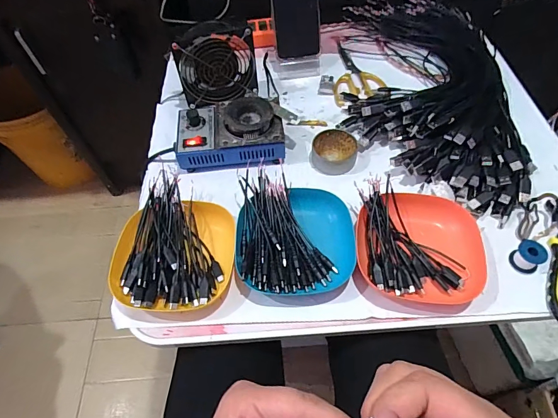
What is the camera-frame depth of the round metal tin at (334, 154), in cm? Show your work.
Opposite edges: (311, 151), (358, 151)
Physical size across the line of sight ≈ 6.7 cm
Size in the image = 358 − 311 = 47 px
Focal length ≈ 370 px
Depth = focal length × physical size ÷ size in the image = 370 × 6.7 ÷ 47 = 52.7 cm
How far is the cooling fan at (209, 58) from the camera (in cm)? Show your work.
Opposite edges: (214, 20), (214, 104)
Physical size across the line of sight ≈ 13.1 cm
Size in the image = 104 − 20 = 84 px
Depth = focal length × physical size ÷ size in the image = 370 × 13.1 ÷ 84 = 57.7 cm
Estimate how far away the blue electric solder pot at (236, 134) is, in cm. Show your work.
Opposite edges: (174, 145), (284, 134)
Physical size across the line of sight ≈ 15.7 cm
Size in the image = √((284 − 174)² + (145 − 134)²) = 111 px
Depth = focal length × physical size ÷ size in the image = 370 × 15.7 ÷ 111 = 52.3 cm
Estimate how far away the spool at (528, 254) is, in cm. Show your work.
Opposite edges: (540, 243), (515, 270)
Physical size across the line of sight ≈ 4.2 cm
Size in the image = √((540 − 515)² + (270 − 243)²) = 37 px
Depth = focal length × physical size ÷ size in the image = 370 × 4.2 ÷ 37 = 42.0 cm
